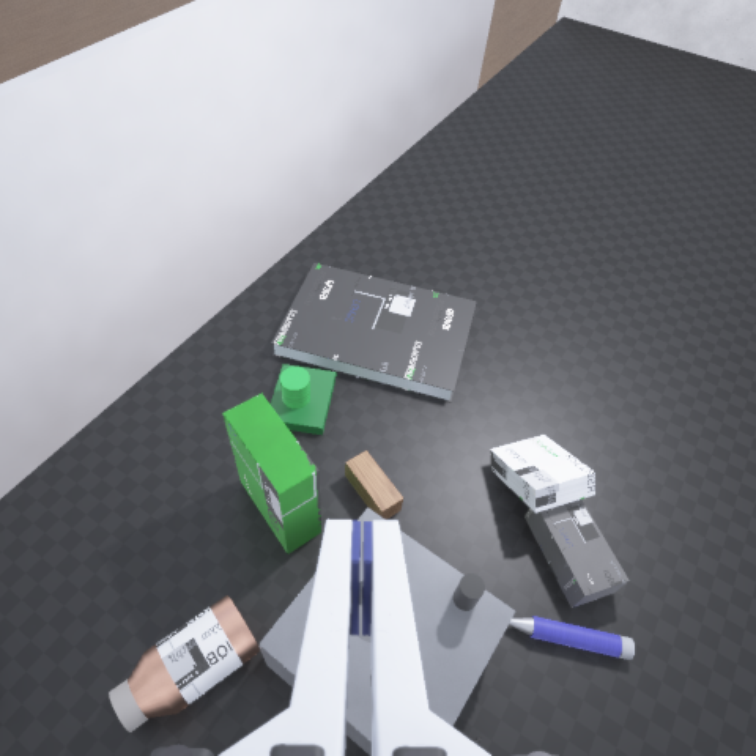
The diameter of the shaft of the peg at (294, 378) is 3 cm.
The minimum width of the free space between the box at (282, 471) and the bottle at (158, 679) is 6 cm.
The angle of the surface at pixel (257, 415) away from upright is 90°.
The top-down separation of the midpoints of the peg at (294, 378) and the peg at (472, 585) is 25 cm.
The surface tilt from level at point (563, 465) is 32°.
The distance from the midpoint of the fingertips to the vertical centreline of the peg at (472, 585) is 11 cm.
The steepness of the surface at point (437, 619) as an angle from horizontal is 0°.
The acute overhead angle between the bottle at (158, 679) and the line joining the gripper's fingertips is 38°.
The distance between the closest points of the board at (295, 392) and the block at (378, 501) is 5 cm.
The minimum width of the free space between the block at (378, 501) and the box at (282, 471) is 5 cm.
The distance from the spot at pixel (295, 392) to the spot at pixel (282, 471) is 14 cm.
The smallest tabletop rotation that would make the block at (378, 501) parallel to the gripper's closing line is 55°.
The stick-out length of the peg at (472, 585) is 3 cm.
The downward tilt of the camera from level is 52°.
